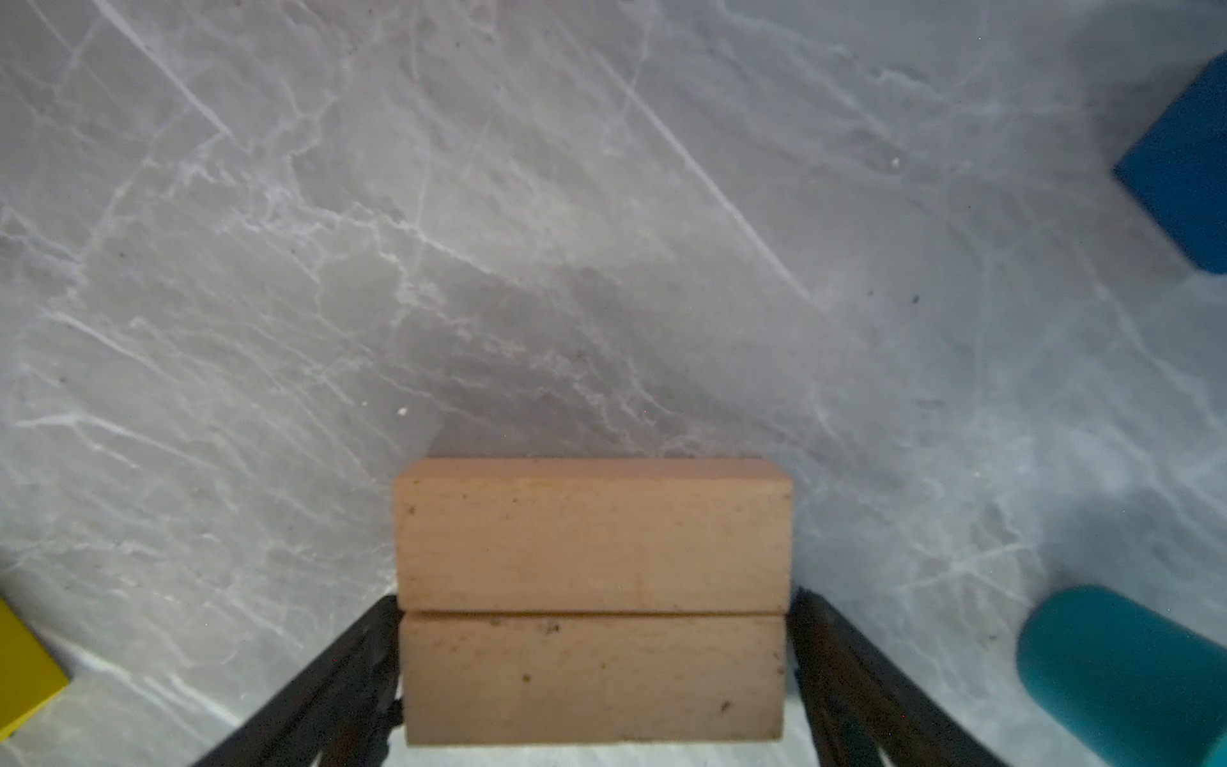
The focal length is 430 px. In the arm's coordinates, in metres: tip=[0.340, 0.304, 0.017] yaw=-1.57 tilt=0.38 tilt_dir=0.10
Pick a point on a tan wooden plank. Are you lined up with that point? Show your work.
Tan wooden plank: pixel (530, 677)
Where the gripper would land: (594, 618)
Offset right in the picture ≈ -0.012 m
Offset up in the picture ≈ -0.004 m
Picture right, in the arm's axes = (cos(yaw), sin(yaw)) = (cos(-1.57), sin(-1.57)) = (0.001, -1.000)
Picture up, in the arm's axes = (-sin(yaw), cos(yaw)) = (1.000, 0.001)
Move = offset right · picture right + offset up · picture up = -0.012 · (0.001, -1.000) + (-0.004) · (1.000, 0.001) = (-0.004, 0.012) m
New position = tip + move = (0.340, 0.304) + (-0.004, 0.012) = (0.336, 0.316) m
Length of the move = √((-0.004)² + 0.012²) = 0.013 m
Lined up (within 0.02 m)? 0.013 < 0.02, so yes
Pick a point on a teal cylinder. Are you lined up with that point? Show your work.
Teal cylinder: pixel (1101, 669)
Where the gripper would land: (594, 618)
Offset right in the picture ≈ 0.099 m
Offset up in the picture ≈ -0.002 m
Picture right, in the arm's axes = (cos(yaw), sin(yaw)) = (cos(-1.57), sin(-1.57)) = (0.001, -1.000)
Picture up, in the arm's axes = (-sin(yaw), cos(yaw)) = (1.000, 0.001)
Move = offset right · picture right + offset up · picture up = 0.099 · (0.001, -1.000) + (-0.002) · (1.000, 0.001) = (-0.002, -0.099) m
New position = tip + move = (0.340, 0.304) + (-0.002, -0.099) = (0.338, 0.205) m
Length of the move = √((-0.002)² + (-0.099)²) = 0.099 m
Lined up (within 0.02 m)? 0.099 ≥ 0.02, so no
